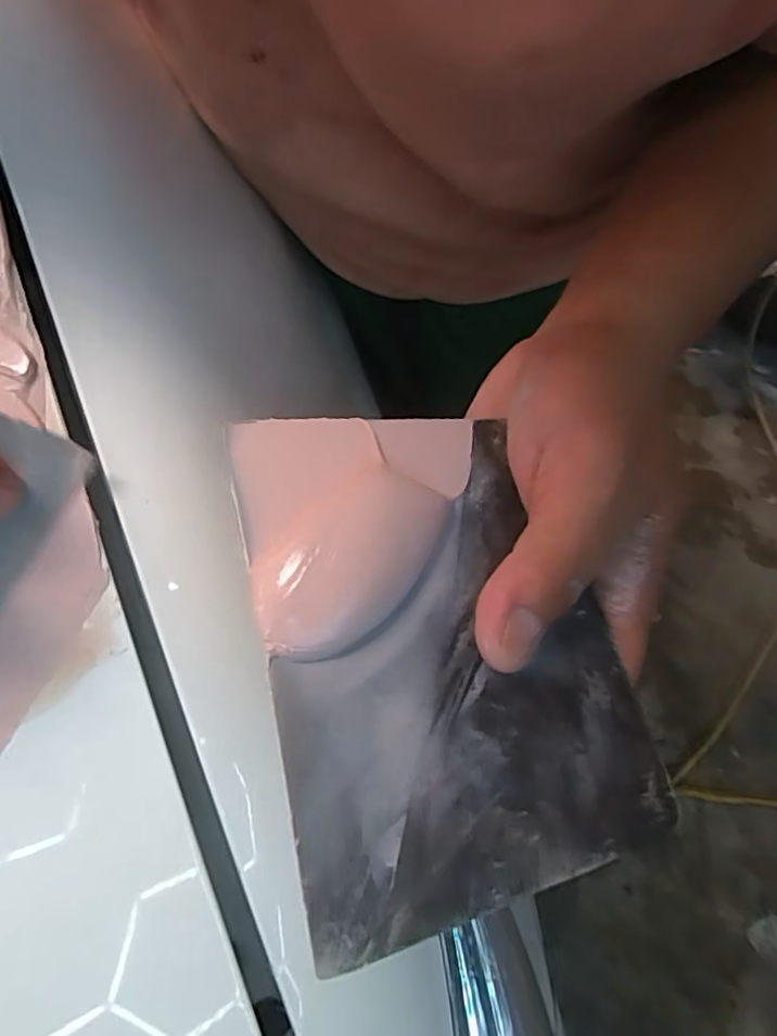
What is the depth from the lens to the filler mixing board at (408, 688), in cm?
17.1
